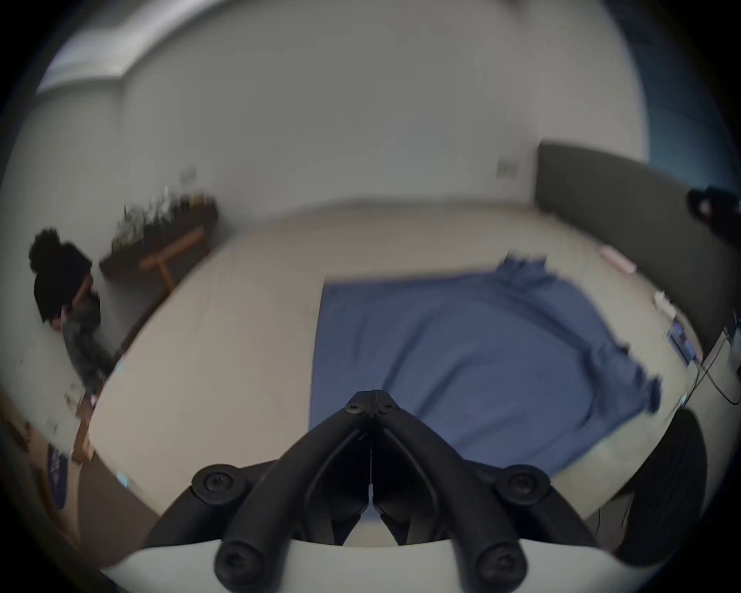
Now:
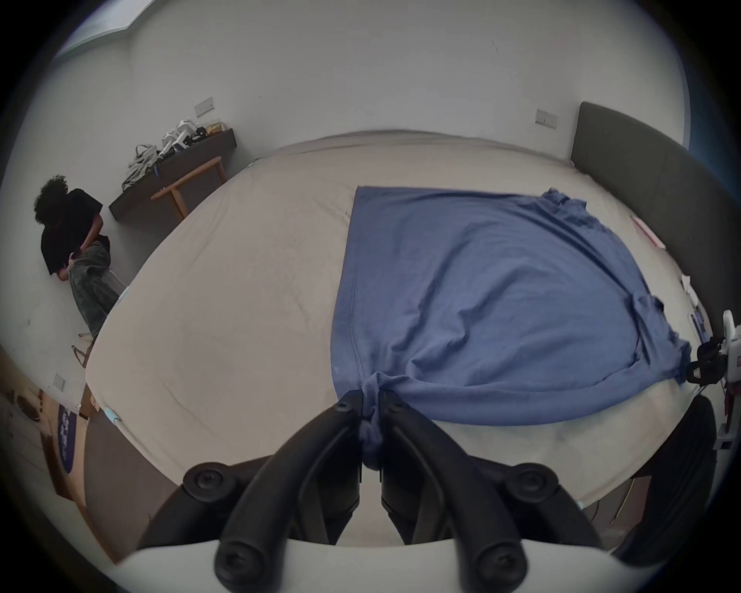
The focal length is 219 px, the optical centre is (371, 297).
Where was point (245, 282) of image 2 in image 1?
[231, 384]
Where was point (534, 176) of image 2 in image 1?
[494, 236]
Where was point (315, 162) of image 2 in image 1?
[288, 243]
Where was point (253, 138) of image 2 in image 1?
[232, 209]
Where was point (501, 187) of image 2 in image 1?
[460, 260]
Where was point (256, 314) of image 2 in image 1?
[244, 416]
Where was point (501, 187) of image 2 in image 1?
[461, 260]
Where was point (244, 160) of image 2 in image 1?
[226, 230]
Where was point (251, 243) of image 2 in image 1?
[233, 341]
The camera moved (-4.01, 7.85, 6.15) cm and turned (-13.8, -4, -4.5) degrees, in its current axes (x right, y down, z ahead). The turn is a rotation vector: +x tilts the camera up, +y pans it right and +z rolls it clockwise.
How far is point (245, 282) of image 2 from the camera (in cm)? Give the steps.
Same point in image 1: (231, 384)
Lens distortion: too large to triangulate
Estimated depth ≈ 31.2 cm
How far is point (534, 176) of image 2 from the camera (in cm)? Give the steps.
Same point in image 1: (494, 236)
Lens distortion: too large to triangulate
Estimated depth ≈ 57.5 cm
